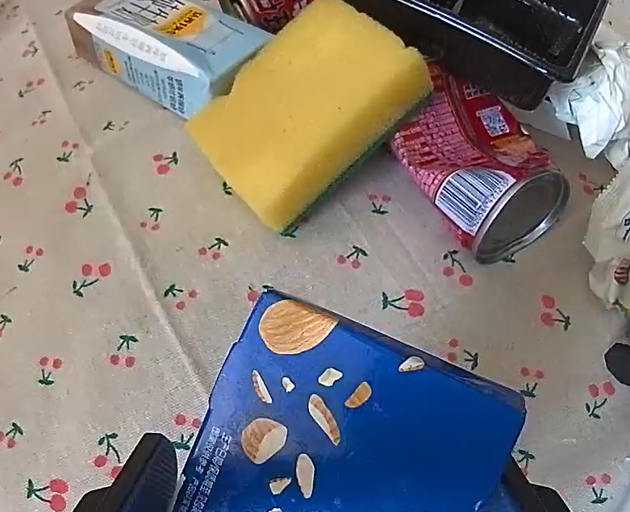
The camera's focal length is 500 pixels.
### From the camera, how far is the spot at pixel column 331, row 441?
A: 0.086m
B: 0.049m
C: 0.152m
A

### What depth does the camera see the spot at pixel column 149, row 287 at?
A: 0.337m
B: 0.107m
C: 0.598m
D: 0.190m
D

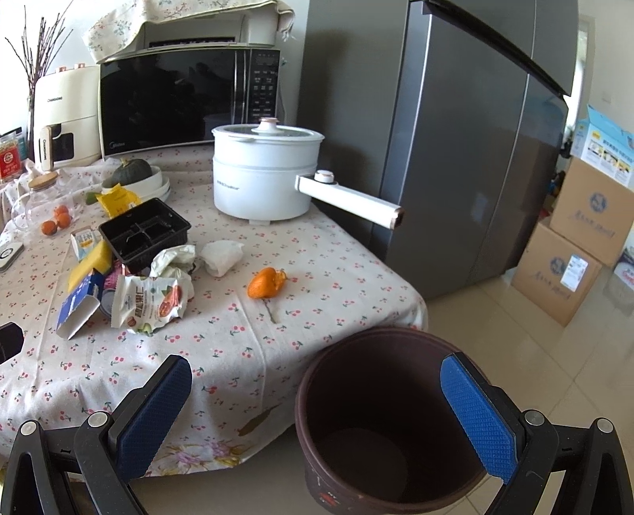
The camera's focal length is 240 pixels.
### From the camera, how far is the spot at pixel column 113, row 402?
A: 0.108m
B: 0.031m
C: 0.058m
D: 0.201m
D

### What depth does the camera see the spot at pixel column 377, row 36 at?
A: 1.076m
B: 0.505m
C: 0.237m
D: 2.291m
B

